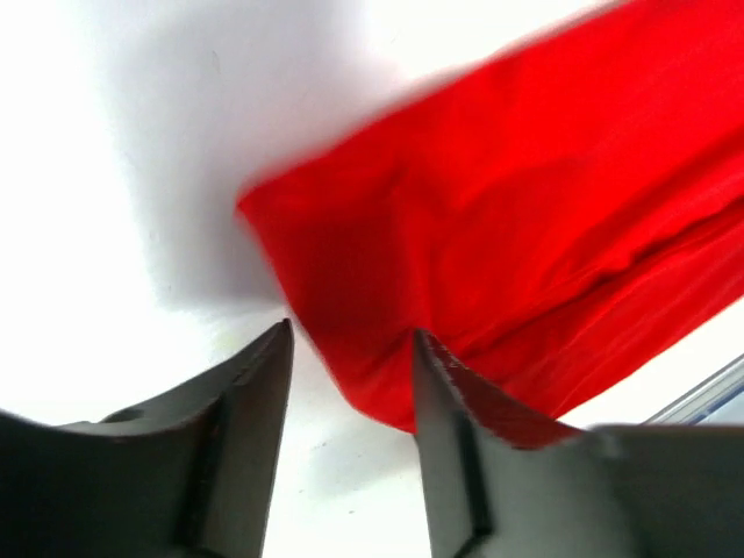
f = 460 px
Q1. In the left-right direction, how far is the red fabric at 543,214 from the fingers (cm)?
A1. 7.4 to the right

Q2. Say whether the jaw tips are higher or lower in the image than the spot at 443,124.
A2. lower

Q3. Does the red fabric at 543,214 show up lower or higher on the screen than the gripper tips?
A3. higher

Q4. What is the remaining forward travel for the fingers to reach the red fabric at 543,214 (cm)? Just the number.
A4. 5.4

